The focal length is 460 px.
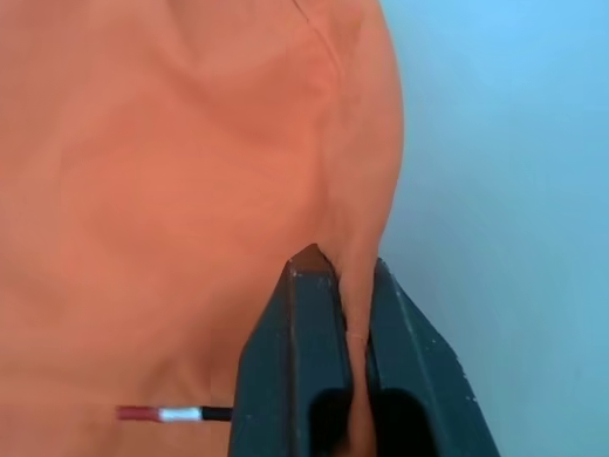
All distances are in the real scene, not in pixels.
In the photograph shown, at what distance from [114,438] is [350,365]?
0.213 ft

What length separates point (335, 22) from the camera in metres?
0.102

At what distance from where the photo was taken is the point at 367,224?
3.17 inches

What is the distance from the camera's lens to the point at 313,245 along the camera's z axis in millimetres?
85

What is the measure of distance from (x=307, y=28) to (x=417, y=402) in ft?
0.279

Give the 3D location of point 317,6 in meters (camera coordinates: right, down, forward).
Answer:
(0.003, -0.051, 0.106)

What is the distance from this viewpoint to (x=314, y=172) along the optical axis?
0.103 m

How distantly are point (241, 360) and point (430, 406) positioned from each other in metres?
0.026

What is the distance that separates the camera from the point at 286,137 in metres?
0.108

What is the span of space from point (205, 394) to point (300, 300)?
4.1 centimetres

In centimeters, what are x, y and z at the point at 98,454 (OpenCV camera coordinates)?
(-4.6, 5.0, 9.9)

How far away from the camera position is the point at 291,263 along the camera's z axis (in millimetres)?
79

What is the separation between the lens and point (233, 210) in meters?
0.110

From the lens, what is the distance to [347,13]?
0.323ft

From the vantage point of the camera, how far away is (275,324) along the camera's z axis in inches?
2.74

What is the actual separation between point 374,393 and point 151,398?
5.8 cm

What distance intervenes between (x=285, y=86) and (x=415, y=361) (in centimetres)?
7.1

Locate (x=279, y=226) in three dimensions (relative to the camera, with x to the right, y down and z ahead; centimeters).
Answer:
(-0.6, 0.0, 10.5)
